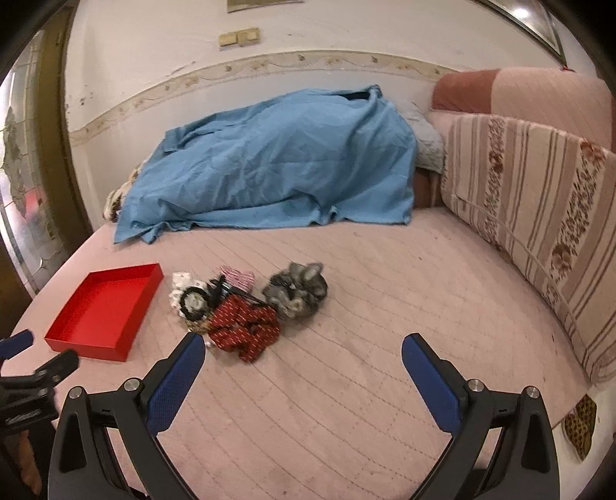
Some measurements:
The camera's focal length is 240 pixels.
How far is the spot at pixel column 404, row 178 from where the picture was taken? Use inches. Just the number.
23.3
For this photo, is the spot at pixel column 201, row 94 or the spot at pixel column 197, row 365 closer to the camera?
spot at pixel column 197, row 365
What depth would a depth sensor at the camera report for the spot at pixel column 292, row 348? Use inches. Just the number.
11.9
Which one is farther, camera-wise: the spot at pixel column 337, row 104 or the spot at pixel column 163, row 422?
spot at pixel column 337, row 104
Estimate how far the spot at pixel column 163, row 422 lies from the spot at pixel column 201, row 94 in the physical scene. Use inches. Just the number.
43.1
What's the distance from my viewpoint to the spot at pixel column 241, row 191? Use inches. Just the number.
24.7
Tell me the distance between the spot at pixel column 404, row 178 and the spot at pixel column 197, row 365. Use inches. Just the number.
26.2
